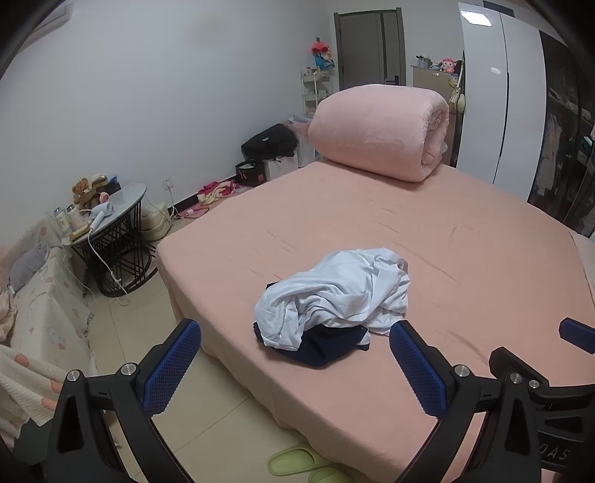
depth difference (the spot at 321,67 farther than the spot at 111,157) = 79.1 cm
greater camera distance (the spot at 248,430, the spot at 371,86) = the spot at 371,86
distance camera to the spot at 478,337 = 31.1 cm
d(the spot at 111,157, the spot at 248,430) = 171.9 cm
estimated depth of the spot at 219,400 = 62.6 cm
spatial distance the spot at 330,406 to the spot at 321,67 = 277.1 cm
the spot at 330,406 range from camera = 26.9 cm
